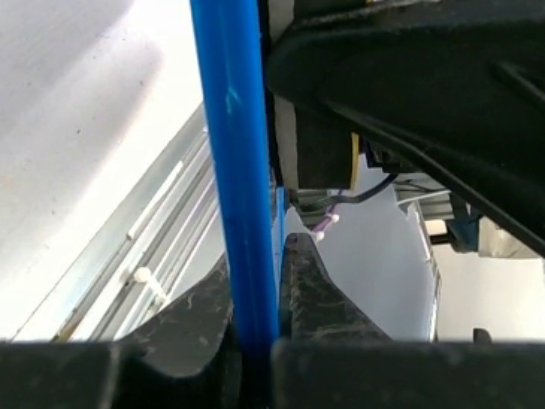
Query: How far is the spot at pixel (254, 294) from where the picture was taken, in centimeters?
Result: About 7.9 cm
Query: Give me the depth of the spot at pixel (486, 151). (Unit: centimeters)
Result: About 10.4 cm
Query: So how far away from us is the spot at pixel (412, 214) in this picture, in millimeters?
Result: About 913 mm
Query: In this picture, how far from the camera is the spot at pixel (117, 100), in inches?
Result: About 12.9 in
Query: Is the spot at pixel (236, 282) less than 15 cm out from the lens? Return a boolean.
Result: True
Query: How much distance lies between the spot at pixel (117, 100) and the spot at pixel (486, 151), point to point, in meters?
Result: About 0.260 m
